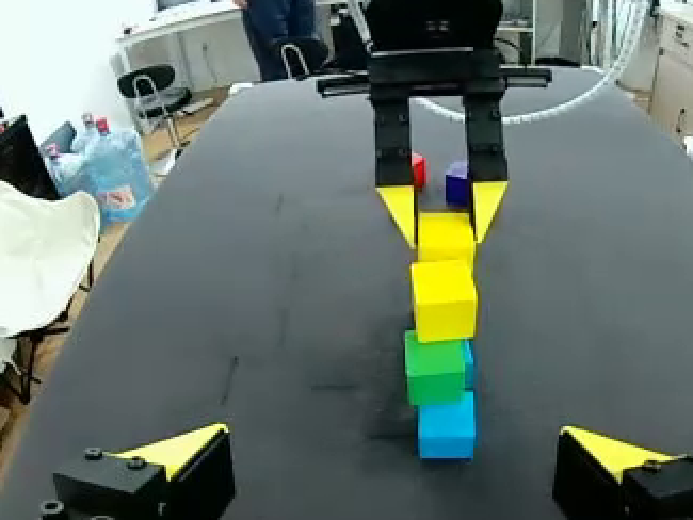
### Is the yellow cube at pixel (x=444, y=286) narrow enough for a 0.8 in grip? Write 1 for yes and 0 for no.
0

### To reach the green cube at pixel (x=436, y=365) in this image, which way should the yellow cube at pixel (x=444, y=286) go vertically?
down

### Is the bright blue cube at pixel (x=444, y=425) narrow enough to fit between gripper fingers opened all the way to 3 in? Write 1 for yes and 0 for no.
1

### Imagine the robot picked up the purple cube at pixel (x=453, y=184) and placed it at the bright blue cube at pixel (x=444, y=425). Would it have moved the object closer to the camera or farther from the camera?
closer

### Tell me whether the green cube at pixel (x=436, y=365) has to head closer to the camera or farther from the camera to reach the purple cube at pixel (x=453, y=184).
farther

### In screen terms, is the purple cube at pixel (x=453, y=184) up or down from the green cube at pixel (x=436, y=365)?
up

